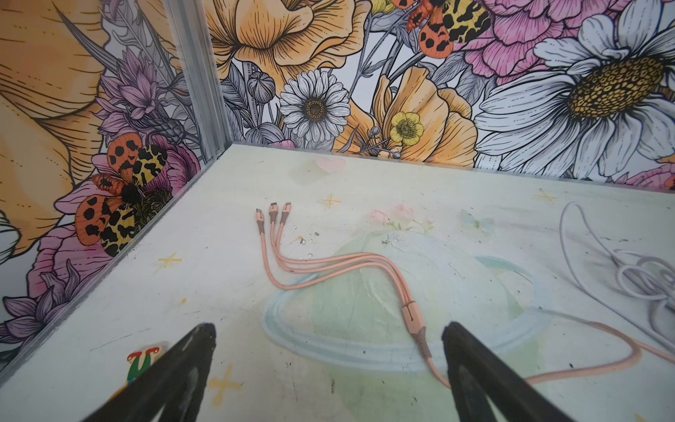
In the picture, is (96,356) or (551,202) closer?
(96,356)

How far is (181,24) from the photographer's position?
1.164ft

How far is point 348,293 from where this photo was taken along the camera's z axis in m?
0.23

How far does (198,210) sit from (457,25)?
1.399 feet

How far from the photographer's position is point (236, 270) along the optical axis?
9.51 inches

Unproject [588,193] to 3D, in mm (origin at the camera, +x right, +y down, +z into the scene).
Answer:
(406, -13, 370)

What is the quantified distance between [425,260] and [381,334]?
0.324 ft

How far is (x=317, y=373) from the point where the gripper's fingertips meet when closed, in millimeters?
110

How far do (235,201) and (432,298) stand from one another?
26.0cm

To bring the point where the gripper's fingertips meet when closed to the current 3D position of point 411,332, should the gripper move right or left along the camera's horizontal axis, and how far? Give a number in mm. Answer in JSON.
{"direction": "right", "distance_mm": 70}

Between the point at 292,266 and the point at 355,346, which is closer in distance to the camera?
the point at 355,346

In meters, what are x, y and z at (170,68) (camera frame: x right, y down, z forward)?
(-0.238, -0.189, 0.356)

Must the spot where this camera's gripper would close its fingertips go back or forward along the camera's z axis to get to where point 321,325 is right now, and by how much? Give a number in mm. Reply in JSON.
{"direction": "forward", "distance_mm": 111}

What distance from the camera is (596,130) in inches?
15.13

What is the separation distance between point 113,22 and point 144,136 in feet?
0.40

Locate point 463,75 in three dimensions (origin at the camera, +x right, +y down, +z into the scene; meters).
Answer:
(0.208, -0.185, 0.367)

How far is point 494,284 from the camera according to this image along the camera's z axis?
0.24m

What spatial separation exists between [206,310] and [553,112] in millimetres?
543

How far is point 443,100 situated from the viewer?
392 millimetres

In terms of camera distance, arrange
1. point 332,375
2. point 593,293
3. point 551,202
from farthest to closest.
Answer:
1. point 551,202
2. point 593,293
3. point 332,375

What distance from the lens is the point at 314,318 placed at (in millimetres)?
209

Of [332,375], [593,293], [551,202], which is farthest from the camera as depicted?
[551,202]

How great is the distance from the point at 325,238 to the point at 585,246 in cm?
31.6

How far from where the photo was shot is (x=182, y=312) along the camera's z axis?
208mm

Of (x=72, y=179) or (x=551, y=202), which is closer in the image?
(x=72, y=179)

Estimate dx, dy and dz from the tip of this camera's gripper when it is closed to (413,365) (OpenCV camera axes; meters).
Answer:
(0.067, 0.068, 0.091)

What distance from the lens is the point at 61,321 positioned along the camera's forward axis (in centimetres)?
19.8
